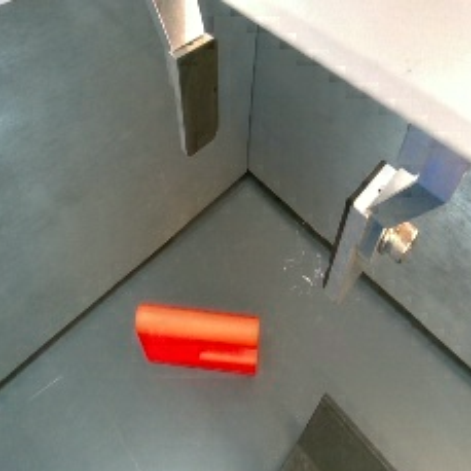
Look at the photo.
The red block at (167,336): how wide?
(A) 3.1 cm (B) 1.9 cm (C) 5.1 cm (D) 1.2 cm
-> C
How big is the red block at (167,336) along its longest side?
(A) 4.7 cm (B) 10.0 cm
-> B
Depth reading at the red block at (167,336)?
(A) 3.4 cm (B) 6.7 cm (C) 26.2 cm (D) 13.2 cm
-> C
